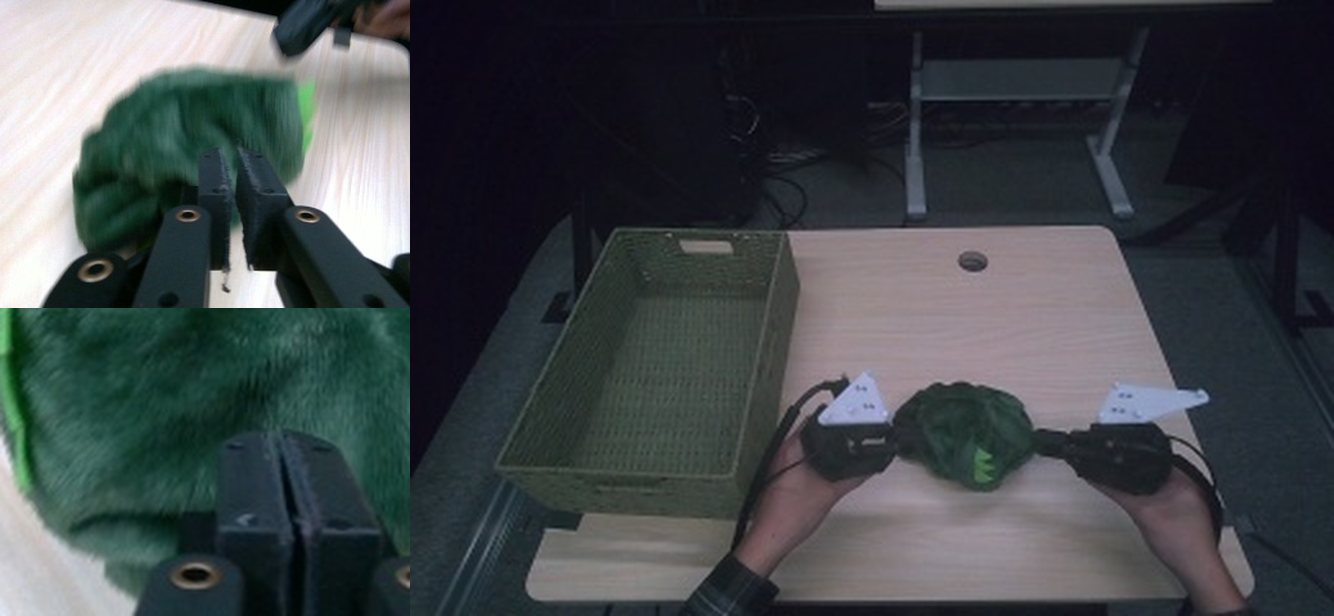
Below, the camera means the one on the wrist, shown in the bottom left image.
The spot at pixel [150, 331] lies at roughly fourteen centimetres from the camera.
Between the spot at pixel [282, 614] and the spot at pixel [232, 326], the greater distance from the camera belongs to the spot at pixel [232, 326].
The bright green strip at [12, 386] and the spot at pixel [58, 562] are nine centimetres apart.
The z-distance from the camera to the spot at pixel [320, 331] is fourteen centimetres.
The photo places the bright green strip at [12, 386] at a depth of twelve centimetres.
